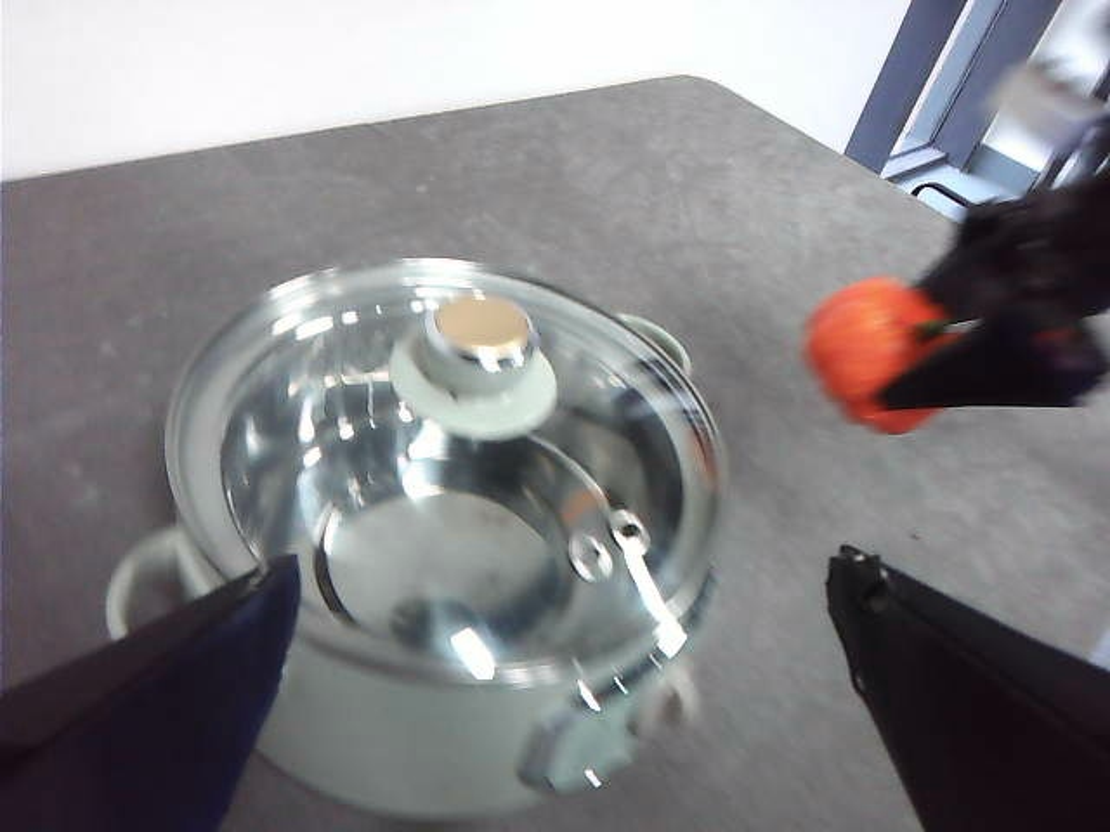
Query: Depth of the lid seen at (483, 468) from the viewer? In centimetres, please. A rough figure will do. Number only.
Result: 47
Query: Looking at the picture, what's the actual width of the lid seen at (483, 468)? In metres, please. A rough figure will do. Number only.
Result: 0.24
